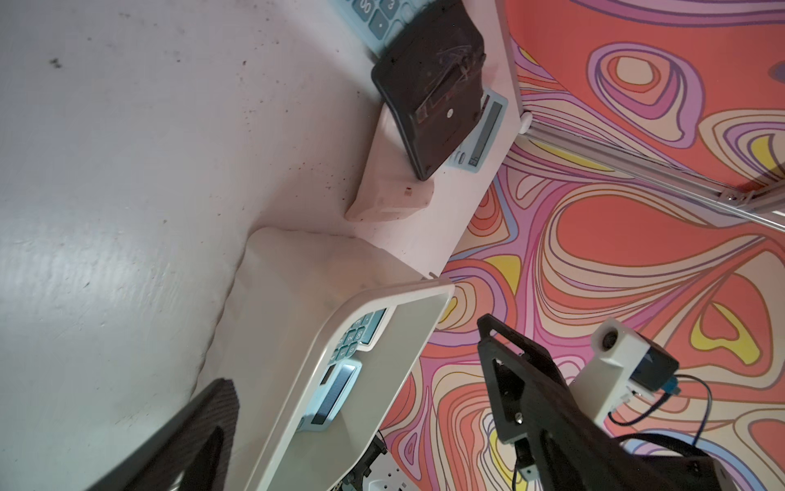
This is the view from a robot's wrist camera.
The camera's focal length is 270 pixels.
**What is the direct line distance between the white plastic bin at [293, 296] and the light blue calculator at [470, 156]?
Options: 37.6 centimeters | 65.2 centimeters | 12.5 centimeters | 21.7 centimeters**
37.6 centimeters

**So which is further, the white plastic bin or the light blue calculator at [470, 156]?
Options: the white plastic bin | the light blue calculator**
the light blue calculator

